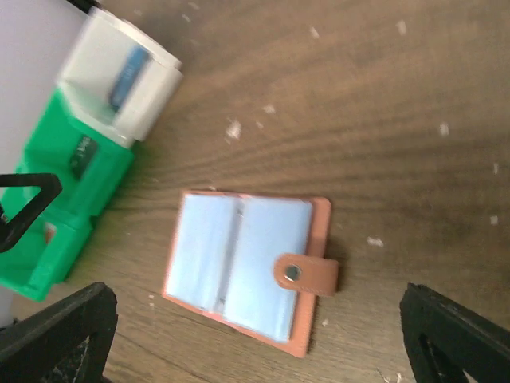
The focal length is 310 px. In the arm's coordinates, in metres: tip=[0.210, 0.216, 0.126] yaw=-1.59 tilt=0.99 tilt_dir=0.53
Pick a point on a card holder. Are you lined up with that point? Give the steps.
Card holder: pixel (237, 245)
Where the gripper would land if it went straight down: (383, 306)
Gap right in the image ≈ -0.102 m
Gap up in the image ≈ 0.046 m
Image right, in the arm's axes = (cos(yaw), sin(yaw)) = (cos(-1.59), sin(-1.59)) = (-0.019, -1.000)
Image up, in the arm's axes = (-sin(yaw), cos(yaw)) = (1.000, -0.019)
Move = gap right * image right + gap up * image up = -0.102 * (-0.019, -1.000) + 0.046 * (1.000, -0.019) = (0.048, 0.101) m
New position = tip + move = (0.210, 0.216) + (0.048, 0.101) = (0.258, 0.317) m
Length of the move = sqrt(0.048^2 + 0.101^2) = 0.112 m
Lined up (within 0.02 m)? 0.112 >= 0.02, so no
